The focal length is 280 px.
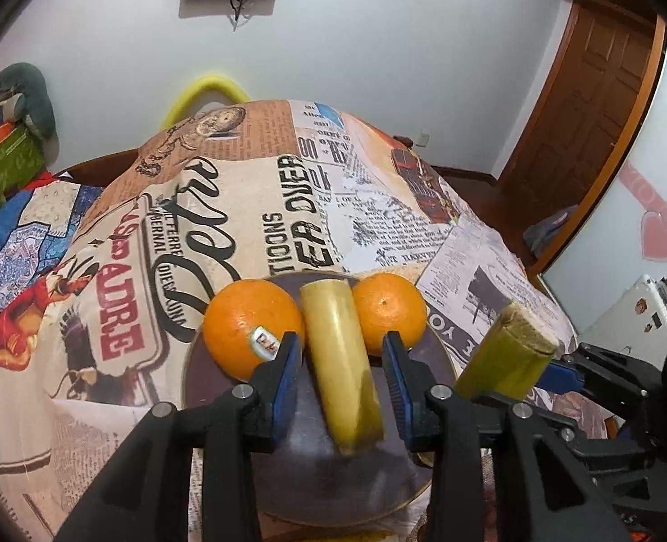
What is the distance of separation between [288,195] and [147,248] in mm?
180

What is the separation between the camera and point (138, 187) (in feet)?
1.150

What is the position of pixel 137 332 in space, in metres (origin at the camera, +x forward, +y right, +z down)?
(0.172, -0.153, 0.047)

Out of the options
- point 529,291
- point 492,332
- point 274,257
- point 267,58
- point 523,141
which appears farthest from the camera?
point 523,141

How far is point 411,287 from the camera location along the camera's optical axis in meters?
0.199

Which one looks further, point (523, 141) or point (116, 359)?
point (523, 141)

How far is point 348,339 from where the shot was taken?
6.54 inches

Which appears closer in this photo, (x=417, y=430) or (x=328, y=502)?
(x=417, y=430)

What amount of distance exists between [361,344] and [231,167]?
311mm

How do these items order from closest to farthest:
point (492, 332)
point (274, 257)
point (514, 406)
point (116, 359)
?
point (514, 406) → point (492, 332) → point (116, 359) → point (274, 257)

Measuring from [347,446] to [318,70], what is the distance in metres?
1.425

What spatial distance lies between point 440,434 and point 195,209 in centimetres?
32.0

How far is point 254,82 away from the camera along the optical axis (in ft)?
3.388

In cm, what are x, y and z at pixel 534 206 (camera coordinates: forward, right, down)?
(164.1, 150.2, -48.5)

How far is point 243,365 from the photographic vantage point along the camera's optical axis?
142 millimetres

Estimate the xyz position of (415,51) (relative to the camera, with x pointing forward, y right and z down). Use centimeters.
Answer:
(108.5, 42.3, -117.0)

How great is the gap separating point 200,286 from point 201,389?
0.326 feet

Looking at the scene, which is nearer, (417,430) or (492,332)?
(417,430)

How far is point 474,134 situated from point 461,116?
0.220 meters

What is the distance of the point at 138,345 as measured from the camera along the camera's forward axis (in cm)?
16.5

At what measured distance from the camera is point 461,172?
1.904 meters

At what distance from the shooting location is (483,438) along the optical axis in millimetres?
59

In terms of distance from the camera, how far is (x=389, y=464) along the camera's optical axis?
5.85 inches
